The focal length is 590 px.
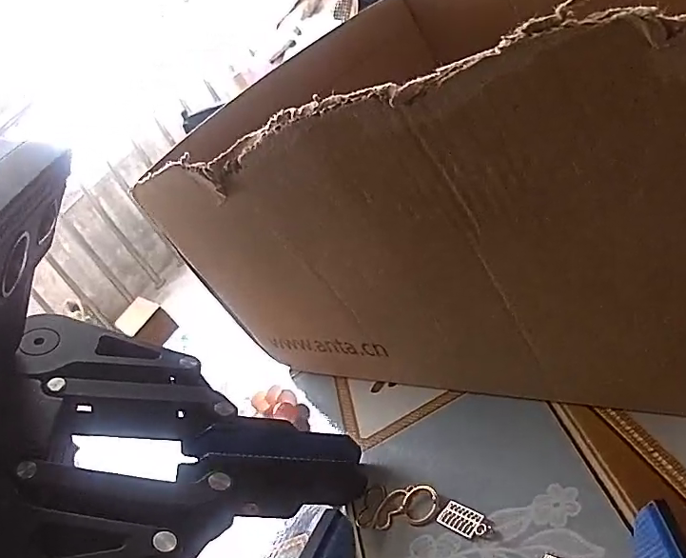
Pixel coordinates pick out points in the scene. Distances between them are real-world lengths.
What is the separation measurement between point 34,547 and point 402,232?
5.12 inches

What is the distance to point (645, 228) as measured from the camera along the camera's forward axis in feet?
0.342

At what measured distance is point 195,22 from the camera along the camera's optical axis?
260.3cm

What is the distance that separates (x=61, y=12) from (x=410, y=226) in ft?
9.080

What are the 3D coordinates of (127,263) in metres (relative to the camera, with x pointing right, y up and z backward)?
(-0.979, 0.098, -2.527)

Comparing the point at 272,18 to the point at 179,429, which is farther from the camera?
the point at 272,18

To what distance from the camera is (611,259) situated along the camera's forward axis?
0.380ft

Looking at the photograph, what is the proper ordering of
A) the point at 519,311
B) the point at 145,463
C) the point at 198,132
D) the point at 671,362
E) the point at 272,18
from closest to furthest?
the point at 671,362
the point at 519,311
the point at 198,132
the point at 145,463
the point at 272,18

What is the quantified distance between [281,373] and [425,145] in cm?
18.4

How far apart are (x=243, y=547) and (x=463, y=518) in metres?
0.095

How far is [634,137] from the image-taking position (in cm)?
9.2

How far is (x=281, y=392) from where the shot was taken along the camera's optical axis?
0.255 meters

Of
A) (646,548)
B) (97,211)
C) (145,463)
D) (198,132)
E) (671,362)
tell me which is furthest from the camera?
(97,211)

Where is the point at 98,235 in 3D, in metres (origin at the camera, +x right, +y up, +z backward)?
(-1.097, 0.222, -2.446)

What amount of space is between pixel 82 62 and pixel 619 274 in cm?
274.2

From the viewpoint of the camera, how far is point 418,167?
0.131 metres

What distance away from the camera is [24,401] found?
6.72 inches

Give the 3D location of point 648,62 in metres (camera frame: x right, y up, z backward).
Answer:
(0.046, 0.037, -0.081)

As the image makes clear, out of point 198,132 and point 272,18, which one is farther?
point 272,18

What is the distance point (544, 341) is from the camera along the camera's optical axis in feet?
0.493

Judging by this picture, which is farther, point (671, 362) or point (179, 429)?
point (179, 429)

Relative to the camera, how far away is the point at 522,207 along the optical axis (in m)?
0.121

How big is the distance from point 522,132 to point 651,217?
30 mm
